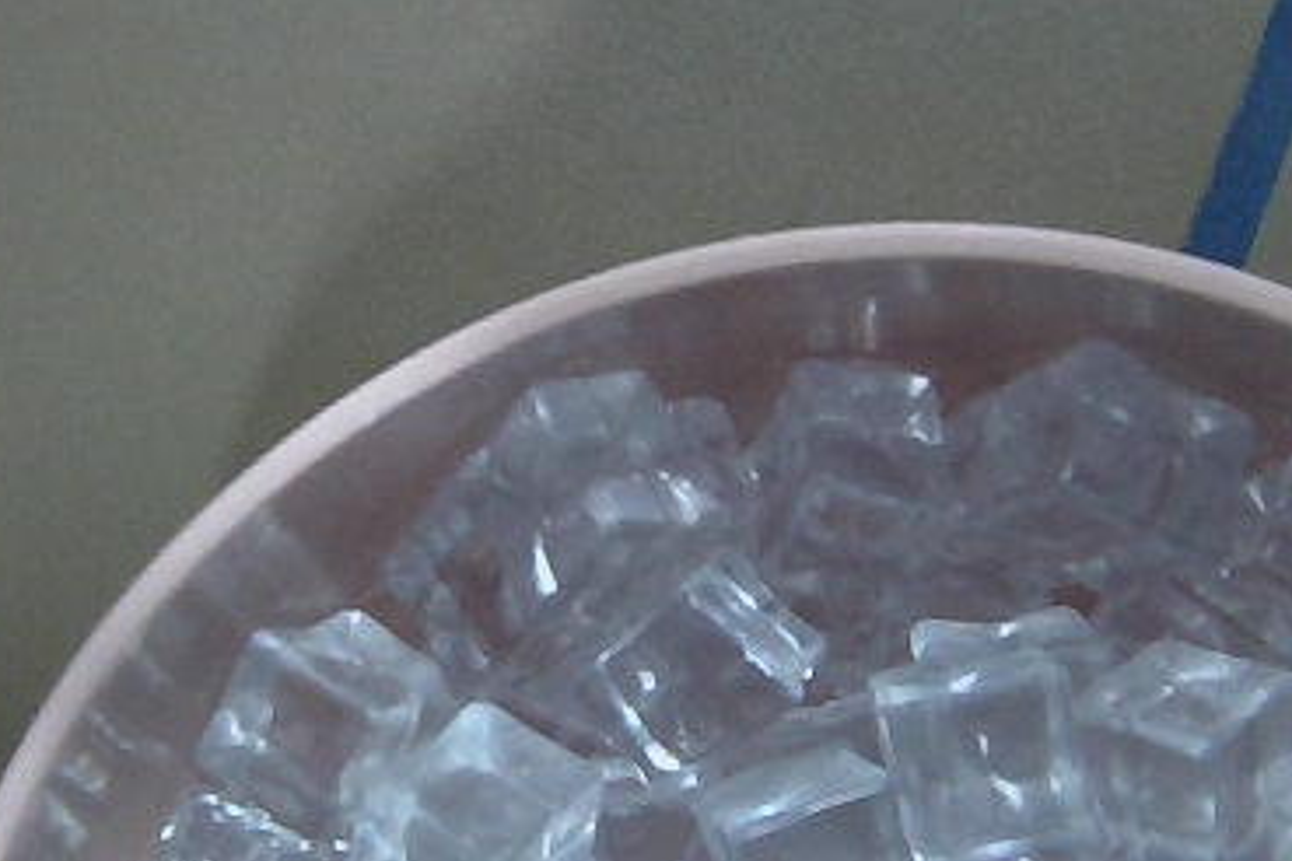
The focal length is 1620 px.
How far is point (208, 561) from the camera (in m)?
0.159
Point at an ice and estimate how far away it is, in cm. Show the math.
Location: (330, 698)
Edges: (256, 804), (382, 628)
Size in the image = √((382 − 256)² + (804 − 628)²) = 216 px
Physical size ≈ 2.6 cm
Distance = focal length × physical size / size in the image = 1620 × 2.6 / 216 = 19.5 cm
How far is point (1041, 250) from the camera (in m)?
0.155
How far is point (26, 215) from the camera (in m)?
0.253
